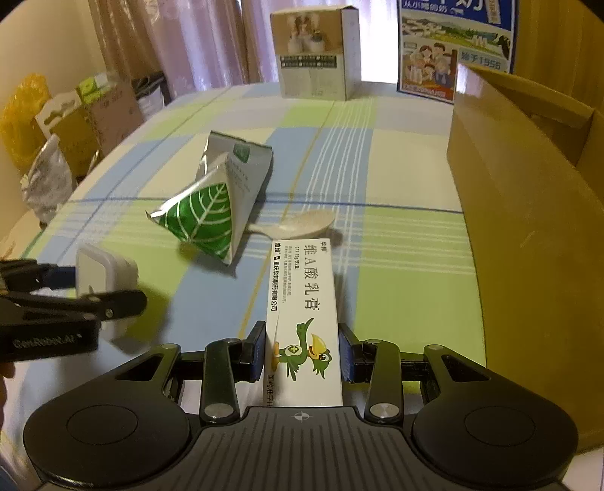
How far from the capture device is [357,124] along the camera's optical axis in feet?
1.22

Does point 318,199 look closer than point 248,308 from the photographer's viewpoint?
No

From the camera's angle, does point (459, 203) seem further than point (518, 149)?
Yes

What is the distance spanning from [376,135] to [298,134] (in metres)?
0.11

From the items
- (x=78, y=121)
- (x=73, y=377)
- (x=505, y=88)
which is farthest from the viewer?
(x=78, y=121)

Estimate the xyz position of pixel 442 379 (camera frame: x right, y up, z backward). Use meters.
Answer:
(0.040, -0.032, -0.067)

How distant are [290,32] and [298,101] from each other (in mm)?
135

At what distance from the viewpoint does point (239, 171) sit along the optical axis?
0.812ft

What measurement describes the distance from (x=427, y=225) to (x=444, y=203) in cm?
4.1

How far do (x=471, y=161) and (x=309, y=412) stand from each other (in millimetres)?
244

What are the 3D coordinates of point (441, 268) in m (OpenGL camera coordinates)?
(0.112, -0.004, -0.205)

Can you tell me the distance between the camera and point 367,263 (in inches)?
8.52

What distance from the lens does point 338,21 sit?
32.7 cm

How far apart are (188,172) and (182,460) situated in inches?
14.21

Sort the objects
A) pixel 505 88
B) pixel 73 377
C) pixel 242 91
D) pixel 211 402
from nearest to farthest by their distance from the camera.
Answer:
pixel 211 402
pixel 73 377
pixel 505 88
pixel 242 91

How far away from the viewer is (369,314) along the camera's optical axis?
188 mm

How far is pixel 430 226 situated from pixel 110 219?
36.5 centimetres

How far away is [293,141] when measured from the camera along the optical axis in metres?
0.35

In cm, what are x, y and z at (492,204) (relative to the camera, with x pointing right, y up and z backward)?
(13.5, 4.1, -16.3)

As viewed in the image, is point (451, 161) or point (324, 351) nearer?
point (324, 351)

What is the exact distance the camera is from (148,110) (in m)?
1.13

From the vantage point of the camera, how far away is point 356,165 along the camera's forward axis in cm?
30.4

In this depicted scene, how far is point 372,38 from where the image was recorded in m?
0.96
